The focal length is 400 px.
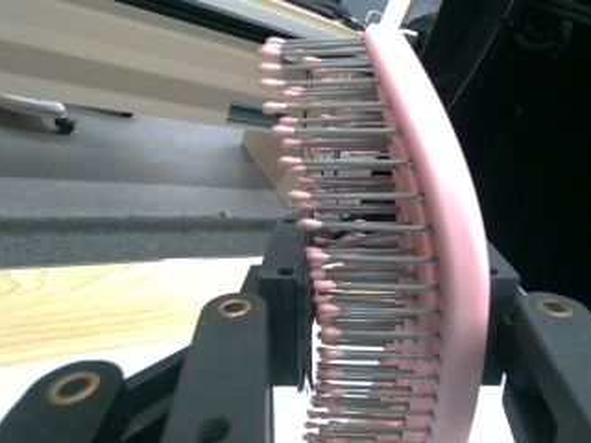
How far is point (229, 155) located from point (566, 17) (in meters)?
1.42

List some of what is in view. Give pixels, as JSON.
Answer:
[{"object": "hairbrush", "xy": [427, 213]}]

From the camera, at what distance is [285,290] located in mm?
82

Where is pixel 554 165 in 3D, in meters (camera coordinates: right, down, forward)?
(0.769, -0.168, 1.123)

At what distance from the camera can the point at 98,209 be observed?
133.4 centimetres

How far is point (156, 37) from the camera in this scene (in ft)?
3.73

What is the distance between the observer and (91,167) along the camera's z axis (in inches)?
59.39

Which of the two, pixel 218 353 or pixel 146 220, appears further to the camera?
pixel 146 220

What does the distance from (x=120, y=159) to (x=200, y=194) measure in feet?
1.10

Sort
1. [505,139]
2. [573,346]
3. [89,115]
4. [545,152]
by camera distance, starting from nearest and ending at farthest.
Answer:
[573,346] → [545,152] → [505,139] → [89,115]

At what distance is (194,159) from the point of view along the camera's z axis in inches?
71.00

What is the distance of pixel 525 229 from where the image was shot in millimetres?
1189

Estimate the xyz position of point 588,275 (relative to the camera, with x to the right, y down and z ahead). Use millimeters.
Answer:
(805, 150, 1033)

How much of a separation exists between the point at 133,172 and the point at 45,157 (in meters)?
0.28

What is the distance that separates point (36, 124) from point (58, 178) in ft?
1.22

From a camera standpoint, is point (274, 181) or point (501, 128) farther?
point (274, 181)

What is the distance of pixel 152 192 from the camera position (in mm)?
1499

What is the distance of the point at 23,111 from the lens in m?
1.54
